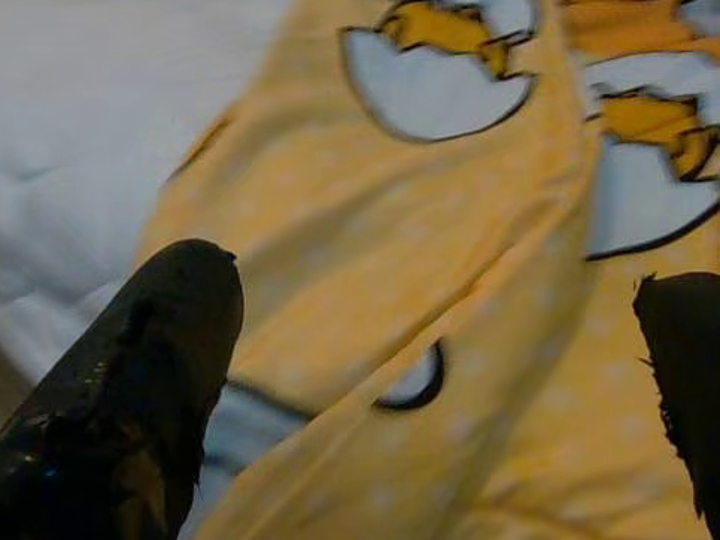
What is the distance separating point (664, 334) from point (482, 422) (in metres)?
0.138

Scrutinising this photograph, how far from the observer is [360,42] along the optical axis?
39.5 cm

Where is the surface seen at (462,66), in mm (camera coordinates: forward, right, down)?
(397, 69, -136)

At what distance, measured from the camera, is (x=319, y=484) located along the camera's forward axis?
0.736 feet

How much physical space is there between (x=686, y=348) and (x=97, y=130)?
1.491 feet

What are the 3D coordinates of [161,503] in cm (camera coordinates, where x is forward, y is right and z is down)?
(7.3, -2.3, 2.7)

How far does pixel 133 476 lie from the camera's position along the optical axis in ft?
0.222

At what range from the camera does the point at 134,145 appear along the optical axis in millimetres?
428

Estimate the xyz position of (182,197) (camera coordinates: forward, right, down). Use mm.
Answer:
(297, -85, -35)

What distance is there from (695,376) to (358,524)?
6.44 inches

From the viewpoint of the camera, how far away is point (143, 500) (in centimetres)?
6.9

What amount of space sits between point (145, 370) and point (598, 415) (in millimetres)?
194

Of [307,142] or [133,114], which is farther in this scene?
[133,114]

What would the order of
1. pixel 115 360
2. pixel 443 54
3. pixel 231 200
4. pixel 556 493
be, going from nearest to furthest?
pixel 115 360
pixel 556 493
pixel 231 200
pixel 443 54

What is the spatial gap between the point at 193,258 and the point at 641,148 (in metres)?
0.308

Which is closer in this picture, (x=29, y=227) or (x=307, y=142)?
(x=307, y=142)

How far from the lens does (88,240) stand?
376mm

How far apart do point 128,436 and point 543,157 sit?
27.3 centimetres

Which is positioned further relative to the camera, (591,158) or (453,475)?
(591,158)

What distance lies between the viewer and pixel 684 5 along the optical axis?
1.606 ft

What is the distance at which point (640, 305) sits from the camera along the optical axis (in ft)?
0.341

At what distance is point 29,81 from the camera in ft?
1.768

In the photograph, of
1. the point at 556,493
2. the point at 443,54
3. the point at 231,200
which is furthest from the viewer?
the point at 443,54
